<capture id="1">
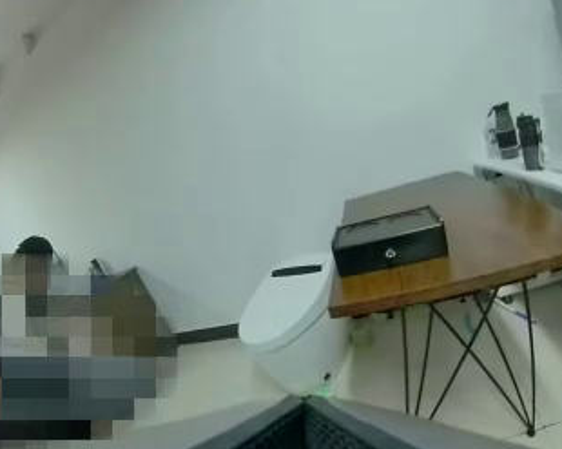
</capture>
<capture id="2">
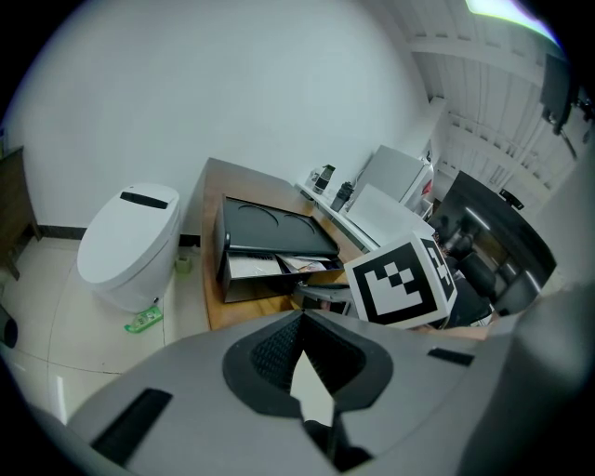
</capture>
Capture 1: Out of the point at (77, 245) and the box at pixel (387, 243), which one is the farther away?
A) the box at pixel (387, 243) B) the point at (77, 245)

B

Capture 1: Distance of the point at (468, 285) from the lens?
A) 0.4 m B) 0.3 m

A

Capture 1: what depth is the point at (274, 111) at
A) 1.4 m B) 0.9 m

A

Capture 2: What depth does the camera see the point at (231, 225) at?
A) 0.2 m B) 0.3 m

A

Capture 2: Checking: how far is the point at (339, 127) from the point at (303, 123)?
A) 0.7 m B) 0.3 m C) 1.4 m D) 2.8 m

B

